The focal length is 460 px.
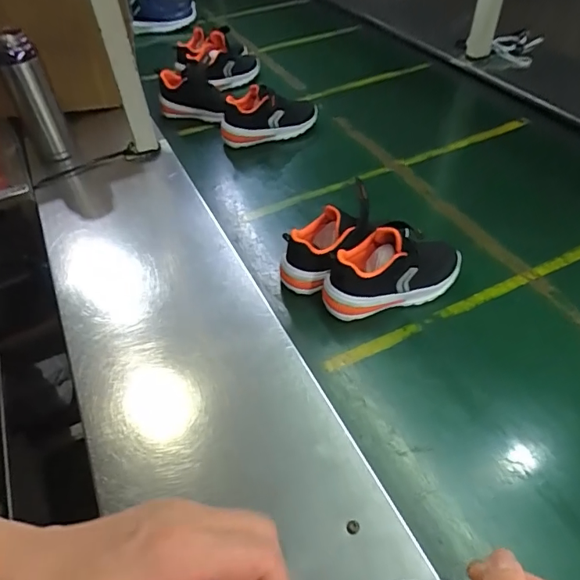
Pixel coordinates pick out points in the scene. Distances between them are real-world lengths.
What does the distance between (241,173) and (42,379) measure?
70.3 centimetres

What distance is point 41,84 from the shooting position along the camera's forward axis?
75.5 centimetres

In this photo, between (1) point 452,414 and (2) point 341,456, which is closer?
(2) point 341,456

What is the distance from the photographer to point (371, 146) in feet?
3.030

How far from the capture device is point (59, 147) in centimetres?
85.8

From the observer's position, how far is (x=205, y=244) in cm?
73.8

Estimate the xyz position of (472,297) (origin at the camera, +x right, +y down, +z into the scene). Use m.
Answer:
(0.267, 0.011, 0.668)

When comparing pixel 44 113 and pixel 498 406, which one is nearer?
pixel 498 406

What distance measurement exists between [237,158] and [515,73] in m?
0.792

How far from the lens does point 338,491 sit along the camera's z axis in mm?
470

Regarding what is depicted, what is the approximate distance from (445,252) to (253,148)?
522 mm

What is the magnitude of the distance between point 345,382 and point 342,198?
42.6cm

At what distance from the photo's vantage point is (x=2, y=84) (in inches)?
29.48

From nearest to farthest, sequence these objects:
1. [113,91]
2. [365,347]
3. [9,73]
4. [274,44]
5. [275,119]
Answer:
1. [365,347]
2. [9,73]
3. [113,91]
4. [275,119]
5. [274,44]

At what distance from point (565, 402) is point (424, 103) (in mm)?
899

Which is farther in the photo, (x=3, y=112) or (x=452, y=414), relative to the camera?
(x=3, y=112)

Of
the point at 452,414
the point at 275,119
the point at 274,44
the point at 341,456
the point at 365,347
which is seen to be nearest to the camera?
the point at 341,456

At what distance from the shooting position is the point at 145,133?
2.757 feet

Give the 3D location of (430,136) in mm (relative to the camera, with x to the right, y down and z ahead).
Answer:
(398, -436, 1297)

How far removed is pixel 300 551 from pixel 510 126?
37.72 inches

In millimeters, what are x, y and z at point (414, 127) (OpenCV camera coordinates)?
(344, -449, 1259)

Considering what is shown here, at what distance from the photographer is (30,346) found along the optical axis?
1075 mm

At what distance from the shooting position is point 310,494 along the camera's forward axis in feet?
1.541
